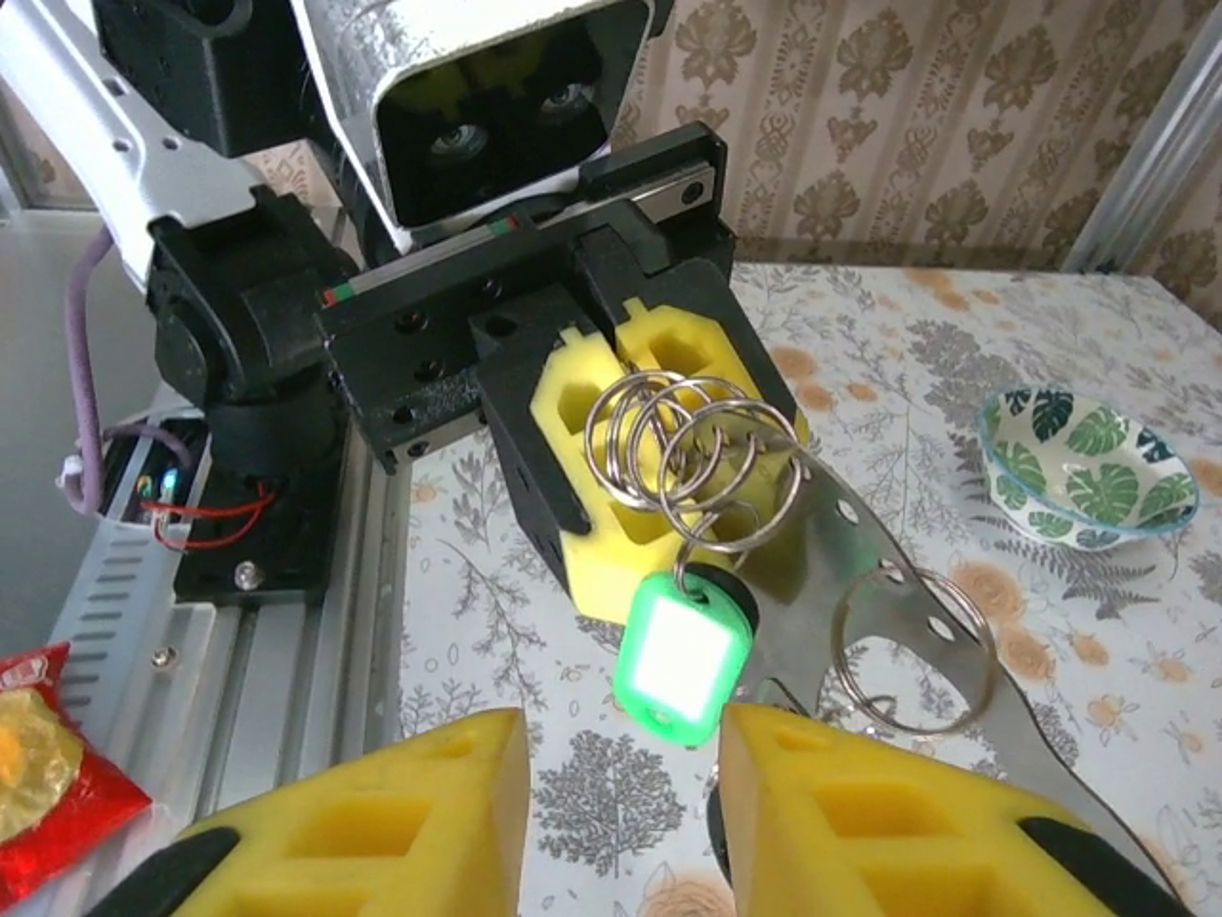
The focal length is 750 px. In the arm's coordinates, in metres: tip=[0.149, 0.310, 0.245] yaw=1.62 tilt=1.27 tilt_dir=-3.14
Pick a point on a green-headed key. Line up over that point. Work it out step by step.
Green-headed key: pixel (676, 654)
Going straight down, the gripper lands: below the picture
Gap right in the picture ≈ 0.010 m
Gap up in the picture ≈ 0.024 m
Picture right, in the arm's axes = (cos(yaw), sin(yaw)) = (cos(1.62), sin(1.62)) = (-0.049, 0.999)
Picture up, in the arm's axes = (-sin(yaw), cos(yaw)) = (-0.999, -0.049)
Move = gap right · picture right + gap up · picture up = 0.010 · (-0.049, 0.999) + 0.024 · (-0.999, -0.049) = (-0.024, 0.009) m
Target = tip + move = (0.149, 0.310) + (-0.024, 0.009) = (0.125, 0.319) m
Distance to move = √((-0.024)² + 0.009²) = 0.026 m
Already lined up (within 0.02 m)? 0.026 ≥ 0.02, so no
